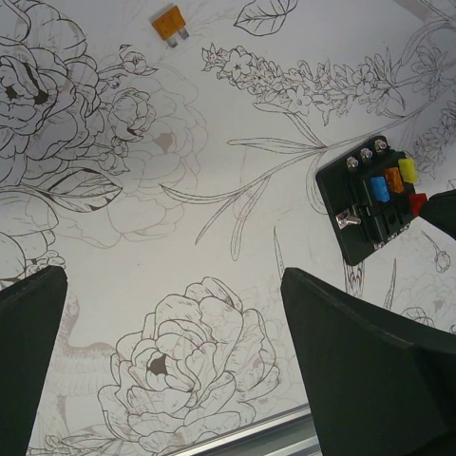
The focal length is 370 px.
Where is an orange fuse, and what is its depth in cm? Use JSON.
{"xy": [169, 24], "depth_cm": 22.7}
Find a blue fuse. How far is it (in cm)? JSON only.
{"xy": [378, 182], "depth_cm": 26.9}
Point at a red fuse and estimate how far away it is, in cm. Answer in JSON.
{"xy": [418, 199], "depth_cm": 28.8}
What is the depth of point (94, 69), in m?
0.220
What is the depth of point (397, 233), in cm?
31.3
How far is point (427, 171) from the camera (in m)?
0.321
